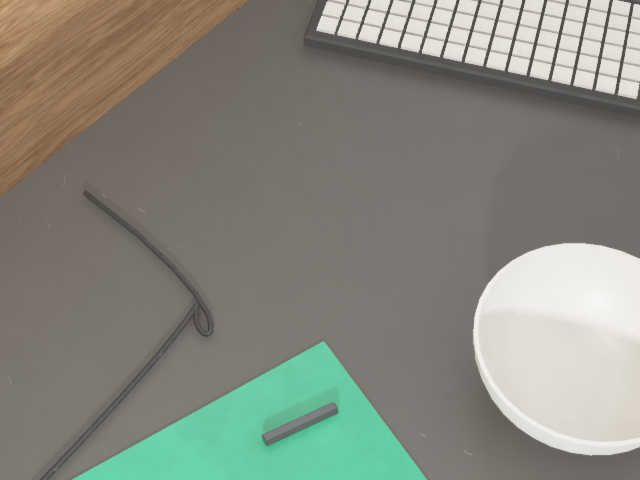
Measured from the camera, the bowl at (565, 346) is 36.5 in away.
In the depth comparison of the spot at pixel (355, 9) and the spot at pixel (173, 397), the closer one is the spot at pixel (173, 397).
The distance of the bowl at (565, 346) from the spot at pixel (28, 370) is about 15.6 in.
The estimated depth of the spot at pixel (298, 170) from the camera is 40.2 in.
